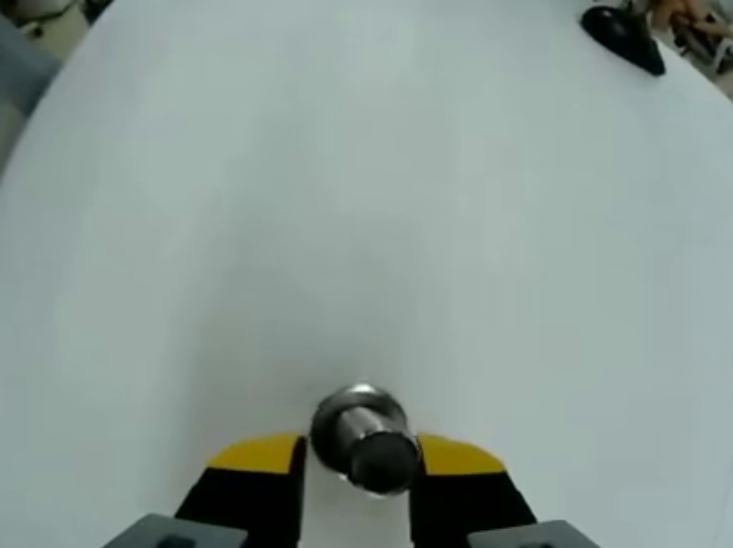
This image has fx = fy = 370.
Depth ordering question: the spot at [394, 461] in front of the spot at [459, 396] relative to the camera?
yes

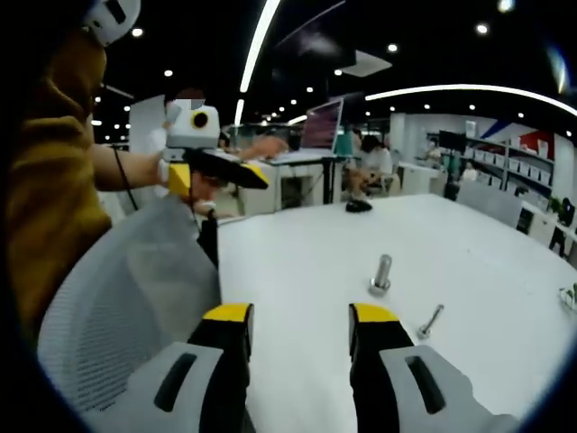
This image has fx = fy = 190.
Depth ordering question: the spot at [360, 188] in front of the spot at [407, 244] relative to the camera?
no

